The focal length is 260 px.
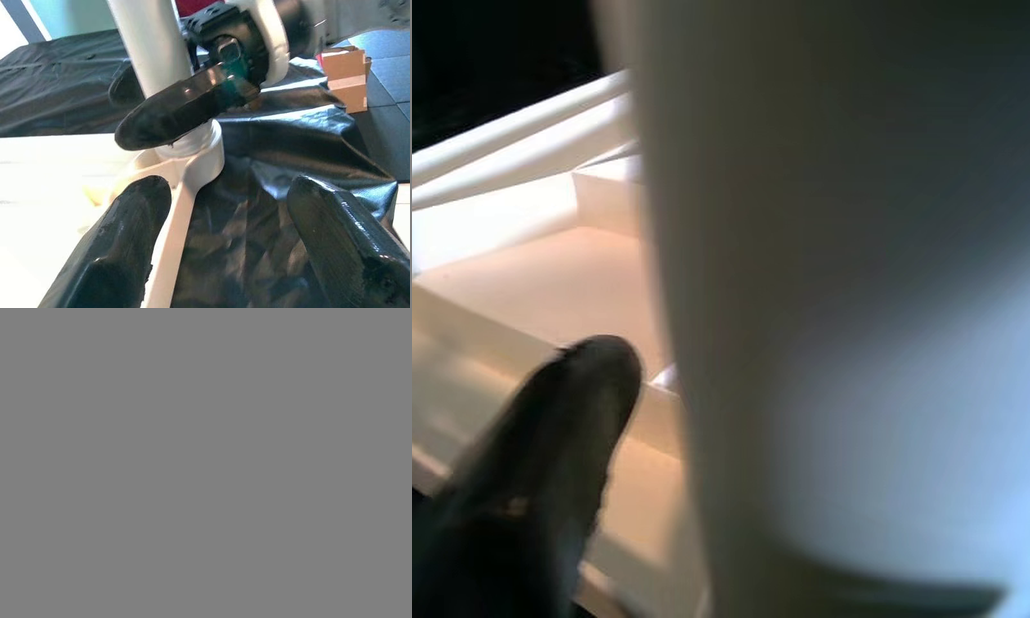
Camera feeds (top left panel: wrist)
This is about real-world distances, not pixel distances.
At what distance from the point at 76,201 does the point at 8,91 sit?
1.046ft

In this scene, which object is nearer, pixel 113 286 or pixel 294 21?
pixel 113 286

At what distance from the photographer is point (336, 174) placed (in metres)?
0.182

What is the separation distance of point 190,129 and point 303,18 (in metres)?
0.096

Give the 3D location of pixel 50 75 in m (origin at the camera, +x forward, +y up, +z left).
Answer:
(0.408, 0.127, 0.249)

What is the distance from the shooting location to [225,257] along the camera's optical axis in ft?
0.506

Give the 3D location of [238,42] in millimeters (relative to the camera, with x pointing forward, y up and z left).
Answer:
(147, 64, -17)

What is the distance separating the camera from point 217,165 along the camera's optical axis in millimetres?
193

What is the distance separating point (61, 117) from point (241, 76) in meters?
0.235

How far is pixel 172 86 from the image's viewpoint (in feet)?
0.458

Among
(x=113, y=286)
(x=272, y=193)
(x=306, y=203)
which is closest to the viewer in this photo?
(x=113, y=286)

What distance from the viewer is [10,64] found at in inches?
20.20

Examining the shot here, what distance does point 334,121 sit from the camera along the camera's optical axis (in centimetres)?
21.0

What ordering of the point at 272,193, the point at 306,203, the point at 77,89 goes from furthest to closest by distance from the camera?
the point at 77,89 → the point at 272,193 → the point at 306,203

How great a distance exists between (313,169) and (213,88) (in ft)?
0.320

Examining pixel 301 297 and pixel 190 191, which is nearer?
pixel 301 297

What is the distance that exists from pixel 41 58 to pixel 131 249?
556 mm

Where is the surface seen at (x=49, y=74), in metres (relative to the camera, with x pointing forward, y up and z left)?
(0.415, 0.131, 0.256)

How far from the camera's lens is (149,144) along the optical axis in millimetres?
150

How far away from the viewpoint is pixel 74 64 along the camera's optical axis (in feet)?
1.370

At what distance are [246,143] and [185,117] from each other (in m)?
0.091

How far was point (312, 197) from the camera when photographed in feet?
0.275

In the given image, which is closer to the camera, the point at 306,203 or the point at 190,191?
the point at 306,203
